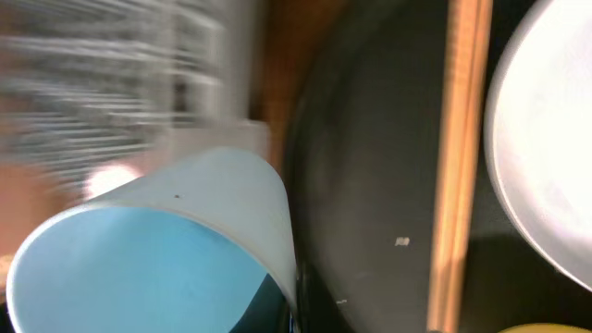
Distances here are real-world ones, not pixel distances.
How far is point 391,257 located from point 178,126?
18.3cm

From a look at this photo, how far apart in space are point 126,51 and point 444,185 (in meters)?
0.377

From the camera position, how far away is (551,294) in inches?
6.75

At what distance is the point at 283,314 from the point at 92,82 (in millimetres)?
469

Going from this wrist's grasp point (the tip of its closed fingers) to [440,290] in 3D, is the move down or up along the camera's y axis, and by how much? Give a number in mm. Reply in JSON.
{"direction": "down", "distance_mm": 51}

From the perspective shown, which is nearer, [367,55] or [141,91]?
[367,55]

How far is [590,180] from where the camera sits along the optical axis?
0.154 m

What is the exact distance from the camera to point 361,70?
0.216 m

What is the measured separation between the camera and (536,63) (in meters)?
0.154

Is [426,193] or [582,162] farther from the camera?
[426,193]

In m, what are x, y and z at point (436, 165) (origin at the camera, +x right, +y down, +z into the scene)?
(0.093, 0.000, 0.196)

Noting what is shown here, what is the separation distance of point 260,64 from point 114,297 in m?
0.219

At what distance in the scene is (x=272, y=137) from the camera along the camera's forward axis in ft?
0.899

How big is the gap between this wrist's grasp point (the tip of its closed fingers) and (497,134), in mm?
135

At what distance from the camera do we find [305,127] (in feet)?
0.814

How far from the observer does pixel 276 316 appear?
0.061 metres

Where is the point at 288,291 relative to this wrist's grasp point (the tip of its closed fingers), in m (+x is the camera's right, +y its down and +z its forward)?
(-0.001, -0.004, -0.022)

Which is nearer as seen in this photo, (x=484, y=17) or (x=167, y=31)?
(x=484, y=17)

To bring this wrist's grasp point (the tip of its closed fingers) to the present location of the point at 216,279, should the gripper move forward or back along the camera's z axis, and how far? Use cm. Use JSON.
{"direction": "forward", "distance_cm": 2.0}

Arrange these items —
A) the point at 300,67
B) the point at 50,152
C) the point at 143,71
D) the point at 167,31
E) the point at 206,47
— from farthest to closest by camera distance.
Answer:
1. the point at 50,152
2. the point at 143,71
3. the point at 300,67
4. the point at 206,47
5. the point at 167,31

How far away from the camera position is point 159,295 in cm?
10.8

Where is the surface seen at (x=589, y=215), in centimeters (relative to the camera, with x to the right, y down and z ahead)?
(15.5, 2.6, 15.6)

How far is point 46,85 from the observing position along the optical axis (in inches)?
19.05

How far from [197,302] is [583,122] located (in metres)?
0.201

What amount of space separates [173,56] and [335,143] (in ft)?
0.433

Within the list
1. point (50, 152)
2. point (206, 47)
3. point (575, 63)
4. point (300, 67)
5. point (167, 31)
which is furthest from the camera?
point (50, 152)

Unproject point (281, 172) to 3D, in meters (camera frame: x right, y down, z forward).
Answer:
(-0.011, 0.006, 0.271)
